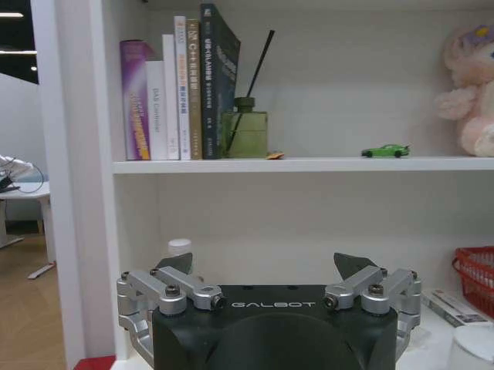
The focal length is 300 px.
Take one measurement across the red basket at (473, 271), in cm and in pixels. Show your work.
Real span ≈ 13.9 cm
Endpoints: (473, 247), (473, 304)
Apparent span = 304 − 247 = 57 px
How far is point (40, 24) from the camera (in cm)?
67.2
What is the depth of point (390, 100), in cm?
70.2
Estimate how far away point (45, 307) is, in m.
2.148
